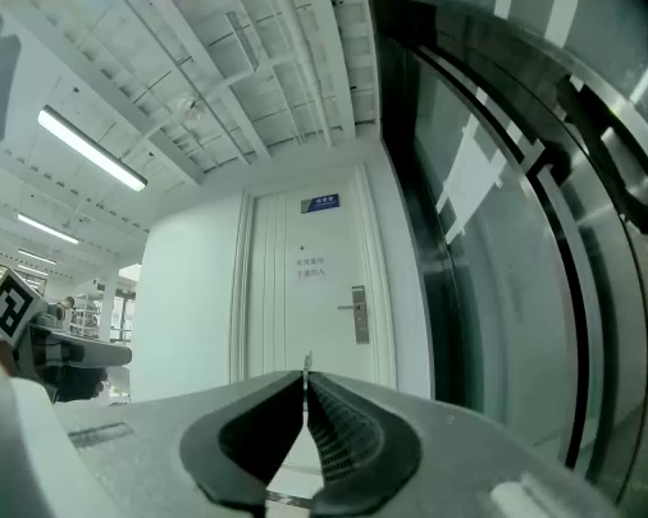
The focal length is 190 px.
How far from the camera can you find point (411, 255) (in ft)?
3.48

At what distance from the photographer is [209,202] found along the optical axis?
5.773 ft

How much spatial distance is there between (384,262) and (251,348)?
1002mm

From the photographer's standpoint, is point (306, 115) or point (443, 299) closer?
point (443, 299)

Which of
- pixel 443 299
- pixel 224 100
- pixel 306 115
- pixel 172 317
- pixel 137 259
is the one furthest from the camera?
pixel 137 259

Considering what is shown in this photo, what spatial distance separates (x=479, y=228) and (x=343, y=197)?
938 millimetres

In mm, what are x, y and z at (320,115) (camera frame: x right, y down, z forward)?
(-7, -1176, 1399)

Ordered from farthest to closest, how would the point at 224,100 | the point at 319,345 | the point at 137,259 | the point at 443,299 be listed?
the point at 137,259 > the point at 224,100 > the point at 319,345 > the point at 443,299

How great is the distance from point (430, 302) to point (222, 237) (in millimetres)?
1578

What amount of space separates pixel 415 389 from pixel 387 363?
19.8 cm

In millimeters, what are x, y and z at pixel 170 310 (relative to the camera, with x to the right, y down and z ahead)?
(-1373, 450, 1400)

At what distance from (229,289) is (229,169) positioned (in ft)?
4.53

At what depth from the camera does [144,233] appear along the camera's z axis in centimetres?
262.9

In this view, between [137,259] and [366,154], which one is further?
[137,259]

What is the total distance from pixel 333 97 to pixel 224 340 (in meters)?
2.07

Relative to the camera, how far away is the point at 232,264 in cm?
137.0

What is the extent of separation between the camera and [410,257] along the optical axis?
1.06m

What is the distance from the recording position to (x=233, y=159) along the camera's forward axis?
1930 mm

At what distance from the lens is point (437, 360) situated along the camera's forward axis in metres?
0.78

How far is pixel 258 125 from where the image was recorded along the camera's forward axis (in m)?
1.57

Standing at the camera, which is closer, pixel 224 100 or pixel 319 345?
pixel 319 345

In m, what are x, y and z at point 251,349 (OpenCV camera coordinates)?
(-0.473, 0.601, 1.141)

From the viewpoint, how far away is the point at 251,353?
113.1 centimetres
